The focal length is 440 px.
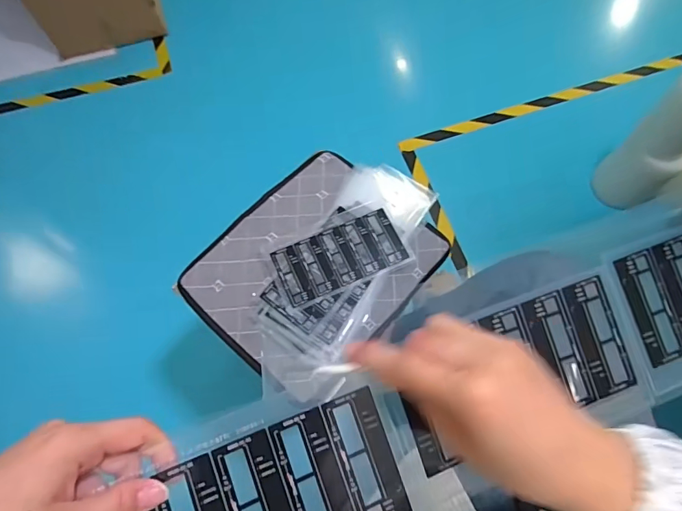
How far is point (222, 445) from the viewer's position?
0.897 feet

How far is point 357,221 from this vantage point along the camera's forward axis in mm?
649

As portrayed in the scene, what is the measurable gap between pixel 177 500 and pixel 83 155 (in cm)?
157.3

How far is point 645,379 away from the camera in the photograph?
0.338 m

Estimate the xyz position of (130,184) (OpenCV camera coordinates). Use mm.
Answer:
(-764, -258, 1613)

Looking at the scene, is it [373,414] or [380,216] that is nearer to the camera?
[373,414]

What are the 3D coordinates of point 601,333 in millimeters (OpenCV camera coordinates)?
(198, 59, 338)

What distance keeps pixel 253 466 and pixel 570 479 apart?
0.178 meters

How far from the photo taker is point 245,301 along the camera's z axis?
0.626 m

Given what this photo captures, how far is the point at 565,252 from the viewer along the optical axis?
4.091 feet

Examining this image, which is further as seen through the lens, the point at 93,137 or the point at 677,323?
the point at 93,137

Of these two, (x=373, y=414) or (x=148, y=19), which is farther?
(x=148, y=19)

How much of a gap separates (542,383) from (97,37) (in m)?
1.528

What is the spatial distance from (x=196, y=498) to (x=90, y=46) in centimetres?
146.5

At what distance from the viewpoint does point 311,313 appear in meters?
0.598

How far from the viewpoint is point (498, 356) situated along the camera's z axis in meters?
0.227

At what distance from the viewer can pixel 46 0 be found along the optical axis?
1.201 m

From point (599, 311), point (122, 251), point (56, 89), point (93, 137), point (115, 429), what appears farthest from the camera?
point (122, 251)

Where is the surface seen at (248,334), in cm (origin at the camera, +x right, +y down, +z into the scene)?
(-12.8, 10.9, 61.1)

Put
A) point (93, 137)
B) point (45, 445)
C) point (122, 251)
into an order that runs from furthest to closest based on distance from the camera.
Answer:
point (122, 251) → point (93, 137) → point (45, 445)

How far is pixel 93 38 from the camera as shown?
4.288 feet

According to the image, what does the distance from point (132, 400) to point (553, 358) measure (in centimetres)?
169.3

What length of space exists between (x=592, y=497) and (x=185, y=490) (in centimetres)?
22.1
